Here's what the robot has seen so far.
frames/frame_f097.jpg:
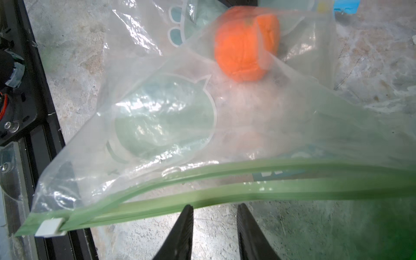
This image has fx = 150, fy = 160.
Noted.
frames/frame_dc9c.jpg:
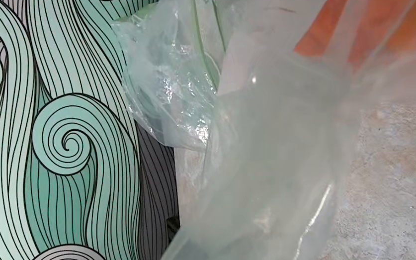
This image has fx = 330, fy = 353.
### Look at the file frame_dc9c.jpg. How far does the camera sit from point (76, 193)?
59.6 cm.

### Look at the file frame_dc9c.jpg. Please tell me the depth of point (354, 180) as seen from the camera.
31.9 cm.

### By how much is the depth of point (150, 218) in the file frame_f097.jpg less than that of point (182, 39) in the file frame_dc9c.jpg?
34.4 cm.

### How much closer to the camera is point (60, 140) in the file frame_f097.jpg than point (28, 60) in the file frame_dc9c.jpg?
33.9 cm.

